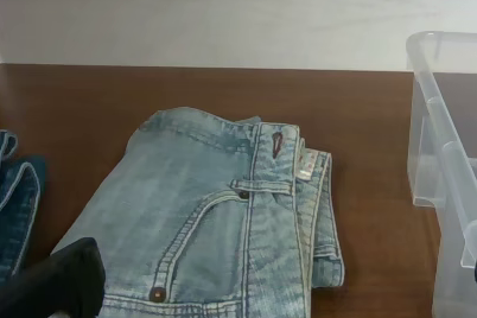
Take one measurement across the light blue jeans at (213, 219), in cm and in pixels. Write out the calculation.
Physical size ≈ 19.7 cm
Endpoints: (78, 218), (334, 221)
Apparent size = √((334 - 78)² + (221 - 218)²) = 256 px
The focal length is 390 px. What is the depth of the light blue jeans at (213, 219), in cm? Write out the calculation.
Distance = focal length × physical size / apparent size = 390 × 19.7 / 256 = 30.0 cm
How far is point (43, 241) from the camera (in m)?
0.319
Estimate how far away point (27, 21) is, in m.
0.629
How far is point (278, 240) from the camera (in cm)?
27.2
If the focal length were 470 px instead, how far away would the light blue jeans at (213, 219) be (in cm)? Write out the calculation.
Distance = focal length × physical size / apparent size = 470 × 19.7 / 256 = 36.2 cm
